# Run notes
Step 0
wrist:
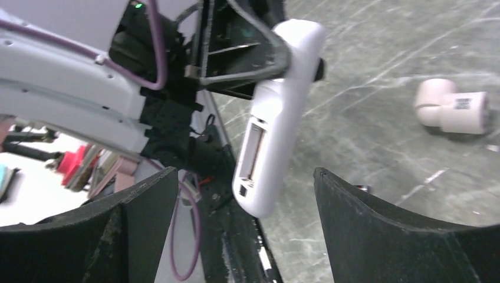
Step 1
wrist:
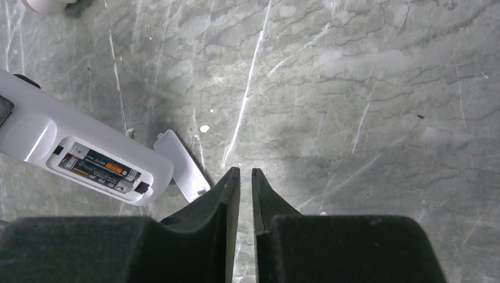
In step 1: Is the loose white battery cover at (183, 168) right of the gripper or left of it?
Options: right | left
left
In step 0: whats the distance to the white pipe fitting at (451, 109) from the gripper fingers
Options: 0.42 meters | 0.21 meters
0.21 meters
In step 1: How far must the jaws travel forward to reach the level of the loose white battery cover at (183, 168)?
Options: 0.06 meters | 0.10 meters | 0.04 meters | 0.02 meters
0.04 meters
